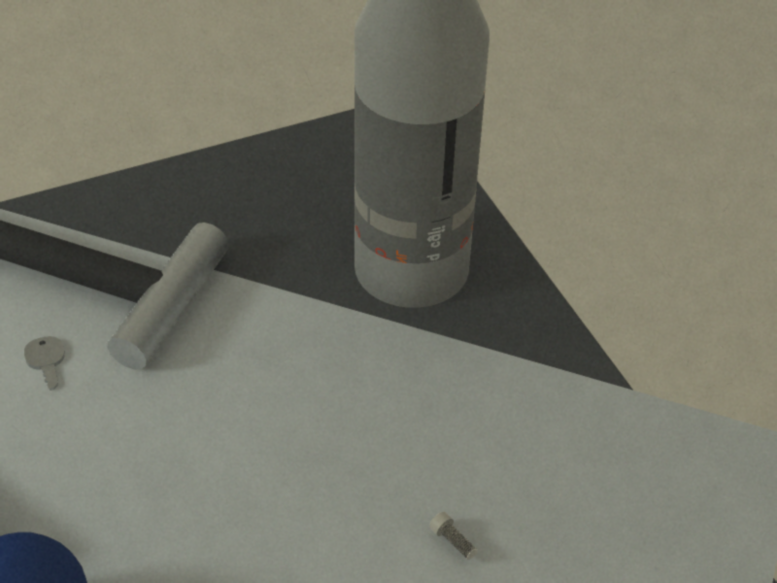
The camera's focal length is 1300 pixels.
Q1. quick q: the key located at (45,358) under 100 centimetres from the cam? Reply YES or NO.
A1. YES

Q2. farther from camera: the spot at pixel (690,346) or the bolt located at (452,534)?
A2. the spot at pixel (690,346)

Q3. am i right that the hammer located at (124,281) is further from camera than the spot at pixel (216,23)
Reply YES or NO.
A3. NO

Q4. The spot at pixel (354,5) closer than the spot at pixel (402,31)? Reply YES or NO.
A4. NO

